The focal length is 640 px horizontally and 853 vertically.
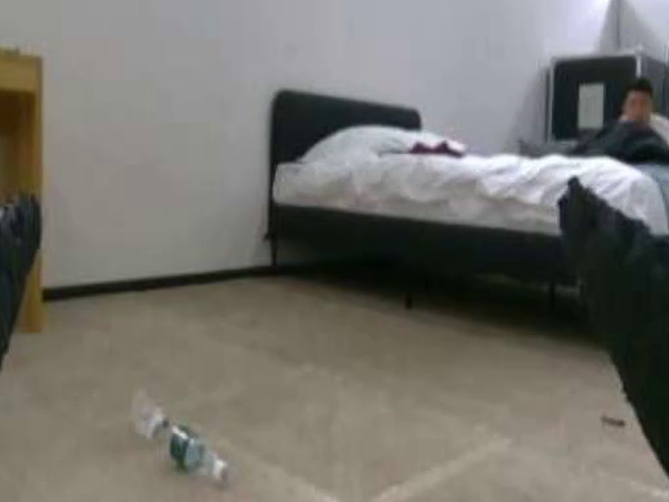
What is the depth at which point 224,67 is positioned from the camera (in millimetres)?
3428

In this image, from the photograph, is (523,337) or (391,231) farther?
(391,231)

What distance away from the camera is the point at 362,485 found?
1394 mm

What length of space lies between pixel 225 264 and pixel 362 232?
774 millimetres

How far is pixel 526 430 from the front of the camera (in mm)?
1767

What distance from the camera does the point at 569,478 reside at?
4.977ft

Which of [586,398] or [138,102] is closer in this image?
[586,398]

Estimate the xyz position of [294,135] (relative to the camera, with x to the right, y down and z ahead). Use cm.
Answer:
(-24.6, -51.8, 379.4)

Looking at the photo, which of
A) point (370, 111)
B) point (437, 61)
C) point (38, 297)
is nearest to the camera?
point (38, 297)

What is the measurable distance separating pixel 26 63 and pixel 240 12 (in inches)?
58.83

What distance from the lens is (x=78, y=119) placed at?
2.81m

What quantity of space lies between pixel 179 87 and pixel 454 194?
4.659 feet

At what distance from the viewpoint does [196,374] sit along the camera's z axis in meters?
2.01

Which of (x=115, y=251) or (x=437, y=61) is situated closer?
(x=115, y=251)

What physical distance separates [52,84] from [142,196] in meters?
0.60

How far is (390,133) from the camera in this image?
3777 millimetres

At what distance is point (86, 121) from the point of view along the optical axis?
9.335ft

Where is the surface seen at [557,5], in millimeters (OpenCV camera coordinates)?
(2061, -1730, 6259)

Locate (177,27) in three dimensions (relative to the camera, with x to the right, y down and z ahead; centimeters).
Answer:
(-80.5, -86.0, 318.4)

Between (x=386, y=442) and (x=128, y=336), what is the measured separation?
1154 millimetres

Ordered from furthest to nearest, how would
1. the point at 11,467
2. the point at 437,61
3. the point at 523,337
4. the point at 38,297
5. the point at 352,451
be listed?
the point at 437,61
the point at 523,337
the point at 38,297
the point at 352,451
the point at 11,467

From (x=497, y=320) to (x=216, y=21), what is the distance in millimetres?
1808

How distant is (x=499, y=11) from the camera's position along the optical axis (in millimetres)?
5493
